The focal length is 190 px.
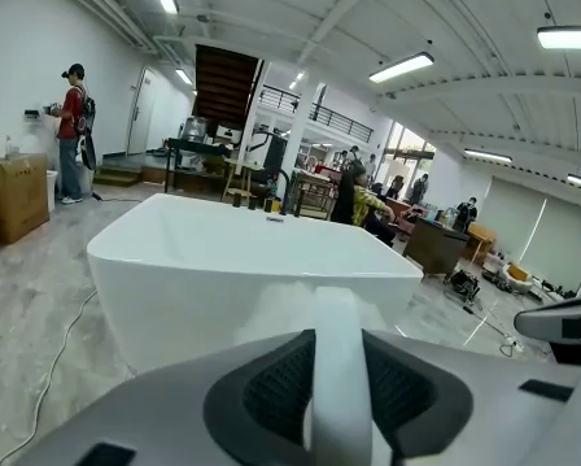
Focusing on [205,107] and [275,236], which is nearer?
[275,236]

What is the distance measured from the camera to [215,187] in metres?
3.39

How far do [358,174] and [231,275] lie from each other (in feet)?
6.45

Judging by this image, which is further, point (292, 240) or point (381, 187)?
point (381, 187)

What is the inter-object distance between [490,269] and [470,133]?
3.30 m

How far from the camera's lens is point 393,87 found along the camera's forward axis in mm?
2754

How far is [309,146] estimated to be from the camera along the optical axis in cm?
685.5

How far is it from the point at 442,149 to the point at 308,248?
534.8cm

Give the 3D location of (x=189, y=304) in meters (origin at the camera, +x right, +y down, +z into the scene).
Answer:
(-0.327, 0.223, 0.592)

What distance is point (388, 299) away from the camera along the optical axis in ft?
2.76

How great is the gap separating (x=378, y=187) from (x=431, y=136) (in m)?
1.93

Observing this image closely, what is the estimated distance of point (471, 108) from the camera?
205.2 centimetres

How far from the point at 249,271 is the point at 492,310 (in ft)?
9.97

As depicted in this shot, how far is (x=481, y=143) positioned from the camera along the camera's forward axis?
2719 millimetres

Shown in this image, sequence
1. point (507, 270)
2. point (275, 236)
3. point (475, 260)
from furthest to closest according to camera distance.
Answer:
point (475, 260) > point (507, 270) > point (275, 236)

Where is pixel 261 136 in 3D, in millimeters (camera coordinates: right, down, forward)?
(-630, -1927, 3784)

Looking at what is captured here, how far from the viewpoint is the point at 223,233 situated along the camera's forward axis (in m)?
1.16

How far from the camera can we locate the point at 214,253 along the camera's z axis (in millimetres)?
1163

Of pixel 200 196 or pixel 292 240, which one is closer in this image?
pixel 292 240

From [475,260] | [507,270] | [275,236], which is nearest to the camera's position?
[275,236]

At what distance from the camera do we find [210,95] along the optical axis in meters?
3.86

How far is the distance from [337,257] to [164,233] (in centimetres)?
111.3

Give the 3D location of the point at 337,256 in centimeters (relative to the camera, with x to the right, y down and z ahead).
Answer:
(33.9, 17.0, 137.6)
